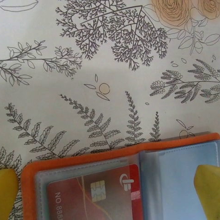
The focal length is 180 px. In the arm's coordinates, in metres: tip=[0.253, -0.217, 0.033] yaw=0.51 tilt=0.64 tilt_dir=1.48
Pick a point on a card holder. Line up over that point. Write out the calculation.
Card holder: pixel (114, 156)
Where the gripper would land: (101, 172)
Error right in the image ≈ 0.012 m
Error up in the image ≈ 0.007 m
Image right, in the arm's axes = (cos(yaw), sin(yaw)) = (cos(0.51), sin(0.51)) = (0.873, 0.488)
Image up, in the arm's axes = (-sin(yaw), cos(yaw)) = (-0.488, 0.873)
Move = error right × image right + error up × image up = 0.012 × (0.873, 0.488) + 0.007 × (-0.488, 0.873) = (0.007, 0.012) m
Goal = tip + move = (0.253, -0.217) + (0.007, 0.012) = (0.260, -0.205) m
Length of the move = √(0.007² + 0.012²) = 0.014 m
Lined up before the move (within 0.02 m)? 0.014 < 0.02, so yes
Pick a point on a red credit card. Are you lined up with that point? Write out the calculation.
Red credit card: pixel (92, 197)
Where the gripper would land: (101, 172)
Error right in the image ≈ -0.005 m
Error up in the image ≈ -0.013 m
Image right, in the arm's axes = (cos(yaw), sin(yaw)) = (cos(0.51), sin(0.51)) = (0.873, 0.488)
Image up, in the arm's axes = (-sin(yaw), cos(yaw)) = (-0.488, 0.873)
Move = error right × image right + error up × image up = -0.005 × (0.873, 0.488) + (-0.013) × (-0.488, 0.873) = (0.002, -0.014) m
Goal = tip + move = (0.253, -0.217) + (0.002, -0.014) = (0.255, -0.231) m
Length of the move = √(0.002² + (-0.014)²) = 0.014 m
Lined up (within 0.02 m)? 0.014 < 0.02, so yes
